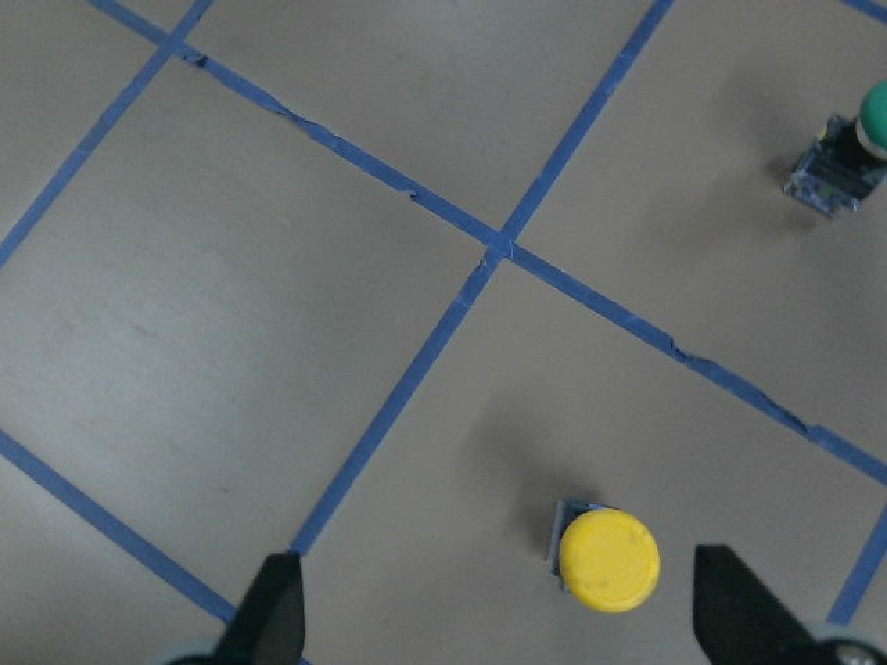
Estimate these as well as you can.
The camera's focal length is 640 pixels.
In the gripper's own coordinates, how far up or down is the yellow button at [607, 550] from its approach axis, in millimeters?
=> down 36
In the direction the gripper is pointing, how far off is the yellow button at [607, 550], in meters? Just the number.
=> 0.089
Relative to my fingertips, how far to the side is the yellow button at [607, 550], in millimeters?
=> right 50
